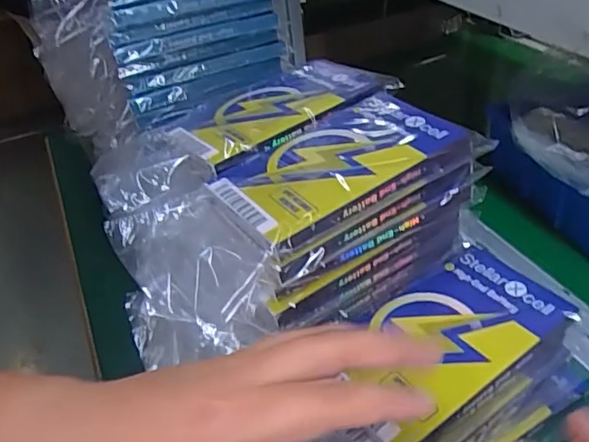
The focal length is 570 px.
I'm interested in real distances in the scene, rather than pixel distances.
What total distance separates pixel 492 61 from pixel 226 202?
64.4 centimetres

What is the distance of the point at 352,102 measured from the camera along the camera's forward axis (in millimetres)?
364

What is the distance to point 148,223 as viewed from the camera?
1.028 feet

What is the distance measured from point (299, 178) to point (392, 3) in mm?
634

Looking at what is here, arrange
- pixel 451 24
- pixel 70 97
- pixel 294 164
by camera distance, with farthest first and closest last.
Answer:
pixel 451 24 > pixel 70 97 > pixel 294 164

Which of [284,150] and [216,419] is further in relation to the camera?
[284,150]

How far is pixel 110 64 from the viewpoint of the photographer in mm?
427

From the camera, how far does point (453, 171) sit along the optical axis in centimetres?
31.0

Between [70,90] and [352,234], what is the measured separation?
275 millimetres

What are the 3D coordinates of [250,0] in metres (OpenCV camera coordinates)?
(-0.034, -0.169, 0.435)

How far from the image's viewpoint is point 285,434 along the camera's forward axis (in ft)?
0.661

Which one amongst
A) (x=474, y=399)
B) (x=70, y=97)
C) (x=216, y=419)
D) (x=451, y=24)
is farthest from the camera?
(x=451, y=24)

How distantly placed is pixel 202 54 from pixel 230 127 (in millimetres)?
120

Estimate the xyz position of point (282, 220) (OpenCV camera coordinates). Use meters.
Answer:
(-0.006, 0.000, 0.280)

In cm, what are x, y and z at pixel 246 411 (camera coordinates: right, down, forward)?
(-1.7, 6.8, 20.2)

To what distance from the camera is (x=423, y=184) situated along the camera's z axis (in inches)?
12.03

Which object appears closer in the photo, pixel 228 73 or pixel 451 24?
pixel 228 73

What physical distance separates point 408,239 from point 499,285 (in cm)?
6.1

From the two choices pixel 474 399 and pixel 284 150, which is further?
pixel 284 150

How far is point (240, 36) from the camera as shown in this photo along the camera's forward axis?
1.464 ft

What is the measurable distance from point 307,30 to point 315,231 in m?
0.658

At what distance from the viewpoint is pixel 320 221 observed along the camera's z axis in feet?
0.908

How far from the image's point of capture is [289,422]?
201 mm
